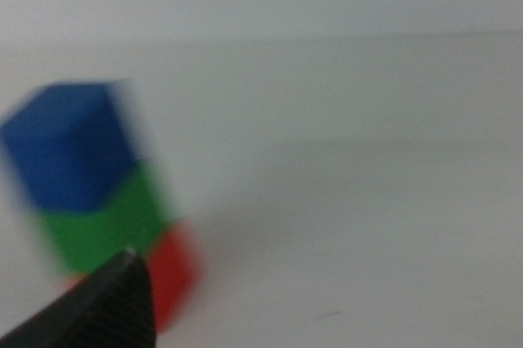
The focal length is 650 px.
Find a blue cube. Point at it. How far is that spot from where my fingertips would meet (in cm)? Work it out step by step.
Where the fingertips would meet: pixel (347, 307), depth ≈ 11.9 cm
Blue cube: pixel (61, 136), depth ≈ 31.8 cm
Ahead = object depth − fingertip depth = 31.8 − 11.9 = 19.9 cm
Right of the fingertips ≈ -12.6 cm
Down from the fingertips ≈ -3.0 cm
Distance = √(ahead² + right² + down²) = √(19.9² + (-12.6)² + (-3.0)²) = 23.7 cm
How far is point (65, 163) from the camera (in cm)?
32.8
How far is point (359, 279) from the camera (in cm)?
39.5
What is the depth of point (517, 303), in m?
0.357
